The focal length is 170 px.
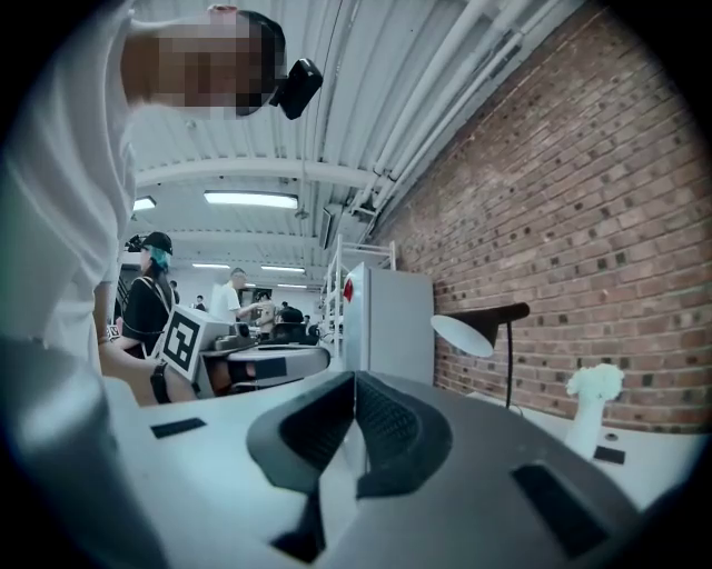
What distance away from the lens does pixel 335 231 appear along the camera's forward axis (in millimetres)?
2712

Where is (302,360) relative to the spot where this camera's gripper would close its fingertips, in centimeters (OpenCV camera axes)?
(-4.8, 2.1, 4.6)

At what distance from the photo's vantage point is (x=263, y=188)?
1.942 meters

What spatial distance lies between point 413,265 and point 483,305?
793mm

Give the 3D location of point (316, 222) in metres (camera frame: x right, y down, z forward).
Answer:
(-0.750, -1.153, 2.898)

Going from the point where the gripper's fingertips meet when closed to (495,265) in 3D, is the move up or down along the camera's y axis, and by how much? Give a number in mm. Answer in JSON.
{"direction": "up", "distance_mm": 164}

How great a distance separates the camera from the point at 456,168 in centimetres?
97.3

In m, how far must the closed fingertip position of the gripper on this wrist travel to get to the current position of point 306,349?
0.073

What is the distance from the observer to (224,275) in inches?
150.63

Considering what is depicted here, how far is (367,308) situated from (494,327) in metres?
0.716

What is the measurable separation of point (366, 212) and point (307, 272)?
2.527 metres

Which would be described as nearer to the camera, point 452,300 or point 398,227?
point 452,300

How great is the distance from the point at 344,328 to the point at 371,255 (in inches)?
32.04

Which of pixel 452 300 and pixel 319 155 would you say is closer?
pixel 452 300

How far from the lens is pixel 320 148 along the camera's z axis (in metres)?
1.479

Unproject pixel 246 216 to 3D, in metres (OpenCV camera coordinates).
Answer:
(-1.962, -1.234, 2.515)

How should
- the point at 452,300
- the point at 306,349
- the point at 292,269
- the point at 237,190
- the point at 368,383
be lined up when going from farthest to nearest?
the point at 292,269 → the point at 237,190 → the point at 452,300 → the point at 306,349 → the point at 368,383

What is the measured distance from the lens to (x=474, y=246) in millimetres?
873

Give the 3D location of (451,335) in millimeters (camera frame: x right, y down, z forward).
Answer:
(229, 121, 371)

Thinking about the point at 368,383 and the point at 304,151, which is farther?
the point at 304,151

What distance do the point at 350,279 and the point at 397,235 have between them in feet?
3.155

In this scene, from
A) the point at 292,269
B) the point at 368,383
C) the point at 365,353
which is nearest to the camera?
the point at 368,383

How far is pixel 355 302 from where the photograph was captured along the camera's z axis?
3.559 feet

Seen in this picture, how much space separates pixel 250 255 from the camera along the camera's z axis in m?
3.765

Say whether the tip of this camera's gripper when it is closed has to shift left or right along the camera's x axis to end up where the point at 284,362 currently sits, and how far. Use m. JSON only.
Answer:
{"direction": "left", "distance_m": 0.064}

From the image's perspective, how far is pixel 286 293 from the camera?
4049mm

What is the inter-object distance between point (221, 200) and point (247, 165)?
0.531 m
